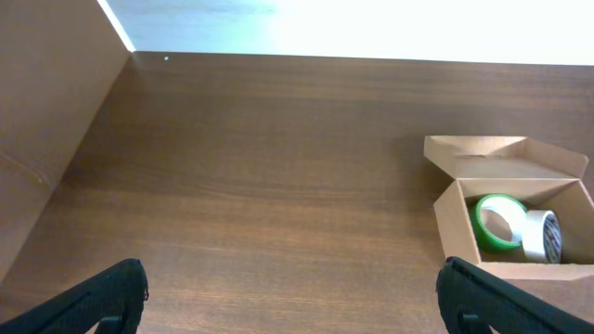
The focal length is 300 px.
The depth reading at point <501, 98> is 688 mm.
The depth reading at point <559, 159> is 509 mm.
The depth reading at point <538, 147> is 560 mm.
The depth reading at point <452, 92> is 703 mm.
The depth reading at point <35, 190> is 567 mm.
